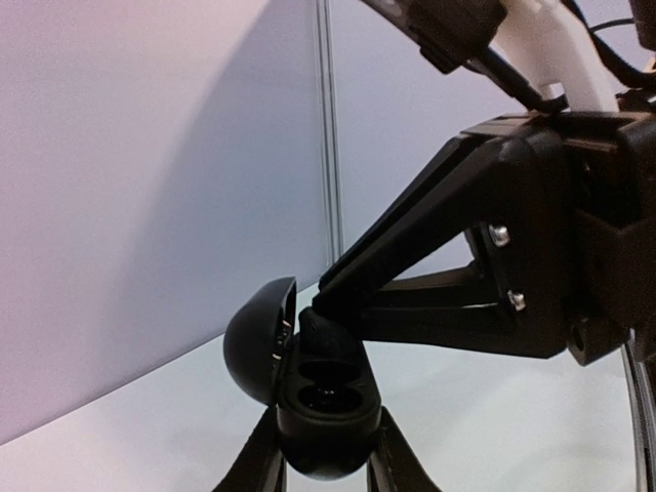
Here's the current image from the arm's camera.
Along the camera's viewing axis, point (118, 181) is 0.453 m out.
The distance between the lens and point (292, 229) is 0.814 m.
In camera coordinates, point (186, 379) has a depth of 0.498 m.
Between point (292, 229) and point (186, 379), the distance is 0.428 m.
